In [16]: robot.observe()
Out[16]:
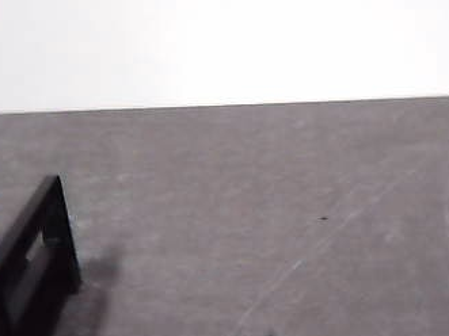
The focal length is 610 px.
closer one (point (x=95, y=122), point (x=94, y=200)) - point (x=94, y=200)
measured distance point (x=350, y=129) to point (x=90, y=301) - 14.0 inches
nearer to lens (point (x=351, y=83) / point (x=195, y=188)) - point (x=195, y=188)
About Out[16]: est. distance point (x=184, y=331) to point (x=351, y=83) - 17.4 inches
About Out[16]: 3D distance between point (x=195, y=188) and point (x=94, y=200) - 3.3 inches
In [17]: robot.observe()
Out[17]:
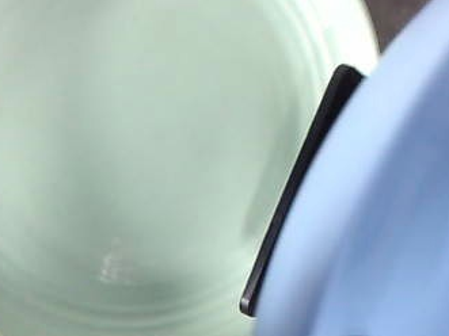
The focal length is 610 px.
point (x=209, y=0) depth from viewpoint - 10.1 inches
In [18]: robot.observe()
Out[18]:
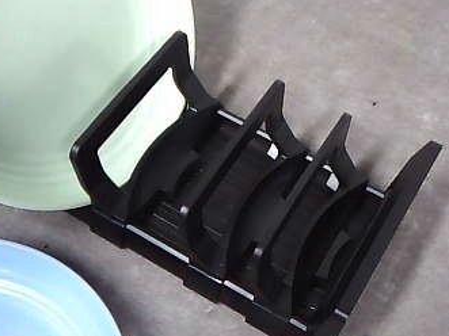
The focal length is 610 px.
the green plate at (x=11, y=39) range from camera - 13.7 inches
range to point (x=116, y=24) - 15.6 inches
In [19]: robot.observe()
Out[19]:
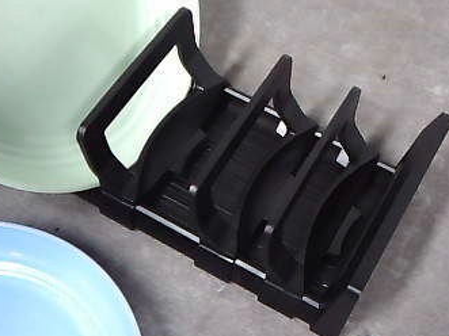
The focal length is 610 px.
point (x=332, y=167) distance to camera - 14.7 inches
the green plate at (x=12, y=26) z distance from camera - 13.5 inches
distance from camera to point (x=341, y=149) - 14.9 inches
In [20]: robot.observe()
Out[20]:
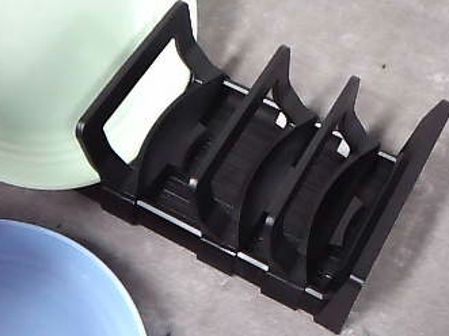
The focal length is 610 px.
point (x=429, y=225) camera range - 14.5 inches
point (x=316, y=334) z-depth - 13.2 inches
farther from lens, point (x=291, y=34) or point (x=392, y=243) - point (x=291, y=34)
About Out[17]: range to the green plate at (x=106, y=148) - 10.0 inches
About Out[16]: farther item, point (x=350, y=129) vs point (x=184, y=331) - point (x=350, y=129)
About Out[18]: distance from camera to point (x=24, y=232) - 15.0 inches
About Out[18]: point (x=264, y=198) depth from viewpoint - 14.5 inches
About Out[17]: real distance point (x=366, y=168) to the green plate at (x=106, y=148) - 6.7 inches
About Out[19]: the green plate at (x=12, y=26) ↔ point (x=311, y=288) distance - 8.5 inches
